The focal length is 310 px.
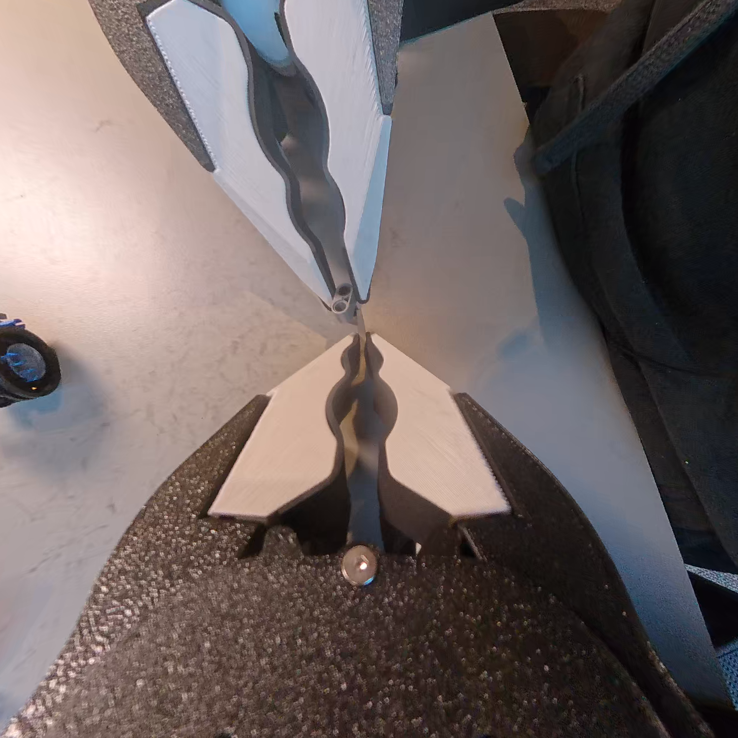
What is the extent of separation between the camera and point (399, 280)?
0.554 feet

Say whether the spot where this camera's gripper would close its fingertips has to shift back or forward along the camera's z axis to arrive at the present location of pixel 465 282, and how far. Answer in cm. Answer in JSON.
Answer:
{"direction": "forward", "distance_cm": 2.0}

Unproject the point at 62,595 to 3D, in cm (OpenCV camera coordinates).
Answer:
(-12.3, 9.1, 12.4)

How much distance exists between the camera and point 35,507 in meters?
0.13

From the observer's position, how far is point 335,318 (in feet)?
0.53

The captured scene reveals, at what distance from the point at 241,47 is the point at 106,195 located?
12.2 cm

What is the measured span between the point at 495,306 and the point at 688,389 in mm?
87

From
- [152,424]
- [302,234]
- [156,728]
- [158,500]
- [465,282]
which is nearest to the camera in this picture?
[156,728]

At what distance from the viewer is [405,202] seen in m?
0.18

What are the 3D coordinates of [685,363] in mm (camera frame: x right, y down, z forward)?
(131, -2, 128)

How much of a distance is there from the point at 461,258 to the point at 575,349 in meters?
0.08

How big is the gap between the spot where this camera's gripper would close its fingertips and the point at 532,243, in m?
0.12

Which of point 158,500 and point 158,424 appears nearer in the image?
point 158,500

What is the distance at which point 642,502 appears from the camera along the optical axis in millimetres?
153

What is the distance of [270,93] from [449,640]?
0.19 m

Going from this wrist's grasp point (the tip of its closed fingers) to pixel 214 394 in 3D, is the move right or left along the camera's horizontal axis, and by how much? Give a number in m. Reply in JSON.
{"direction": "left", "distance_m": 0.074}

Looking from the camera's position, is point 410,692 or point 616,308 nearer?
point 410,692

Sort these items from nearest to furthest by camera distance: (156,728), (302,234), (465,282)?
(156,728) < (302,234) < (465,282)

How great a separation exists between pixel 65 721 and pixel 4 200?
0.756ft

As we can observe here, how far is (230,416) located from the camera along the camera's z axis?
5.74 inches

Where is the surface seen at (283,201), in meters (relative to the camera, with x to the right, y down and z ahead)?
(-0.031, -0.061, 0.112)

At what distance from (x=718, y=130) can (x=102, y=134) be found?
0.28 metres

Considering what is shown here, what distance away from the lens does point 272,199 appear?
11.2cm

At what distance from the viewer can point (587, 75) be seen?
0.499ft

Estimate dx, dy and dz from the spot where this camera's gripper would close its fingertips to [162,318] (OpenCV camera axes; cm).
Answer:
(-10.2, -1.0, 0.0)

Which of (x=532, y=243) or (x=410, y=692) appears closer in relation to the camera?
(x=410, y=692)

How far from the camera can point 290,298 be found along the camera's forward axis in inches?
6.35
